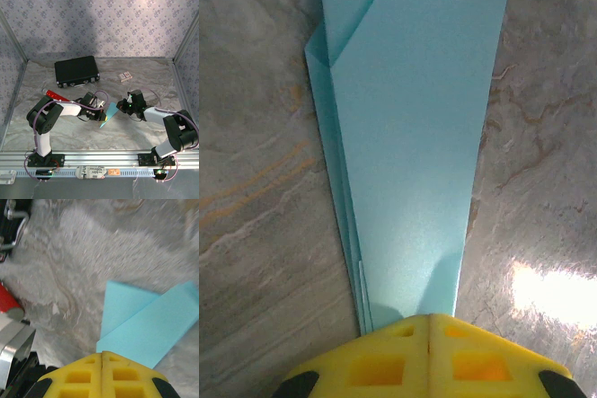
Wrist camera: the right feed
What is the depth gap between the gripper fingertips and the paper plane at pixel x=412, y=148, along the approach direction only? Tell me briefly.
15 mm along the approach axis.
Do the fingers need to come up or go down in the wrist cam's view to aim at the paper plane at pixel x=412, y=148? Answer in a sentence.
Camera frame says up.
How far laterally do the gripper fingers have to travel to be aligned with the paper plane at pixel x=412, y=148? Tell me briefly.
Approximately 4 mm left.
